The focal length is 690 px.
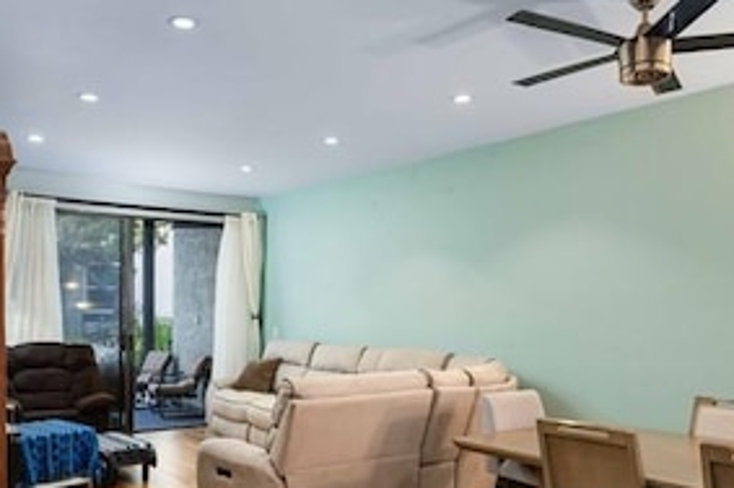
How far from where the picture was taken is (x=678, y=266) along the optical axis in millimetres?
4303

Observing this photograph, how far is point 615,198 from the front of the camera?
4.68 metres

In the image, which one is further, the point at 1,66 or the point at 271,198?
the point at 271,198

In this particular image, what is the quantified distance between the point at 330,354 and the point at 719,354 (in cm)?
374

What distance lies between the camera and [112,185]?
7429 mm

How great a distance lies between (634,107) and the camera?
462cm

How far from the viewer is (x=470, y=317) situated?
569 cm

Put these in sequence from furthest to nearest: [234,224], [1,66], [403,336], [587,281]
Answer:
[234,224], [403,336], [587,281], [1,66]

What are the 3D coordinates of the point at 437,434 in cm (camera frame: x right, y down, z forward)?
(43, 118, 409)

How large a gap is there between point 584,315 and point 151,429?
501 centimetres

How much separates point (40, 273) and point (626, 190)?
5.51m

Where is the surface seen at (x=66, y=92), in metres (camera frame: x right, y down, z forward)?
(-1.89, -0.93, 4.46)

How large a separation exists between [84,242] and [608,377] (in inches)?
215

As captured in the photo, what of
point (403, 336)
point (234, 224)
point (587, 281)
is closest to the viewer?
point (587, 281)

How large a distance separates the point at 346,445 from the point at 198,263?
16.5 feet

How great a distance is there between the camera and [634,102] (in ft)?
14.9

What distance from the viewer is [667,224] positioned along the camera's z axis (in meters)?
4.38

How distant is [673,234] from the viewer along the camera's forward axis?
435 centimetres

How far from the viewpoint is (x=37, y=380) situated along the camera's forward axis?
6.13 metres

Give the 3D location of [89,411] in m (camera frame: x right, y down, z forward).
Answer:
(-2.44, 1.49, 5.92)

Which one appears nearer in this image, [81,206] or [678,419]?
[678,419]

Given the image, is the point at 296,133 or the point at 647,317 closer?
the point at 647,317

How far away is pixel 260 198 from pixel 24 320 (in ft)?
9.84
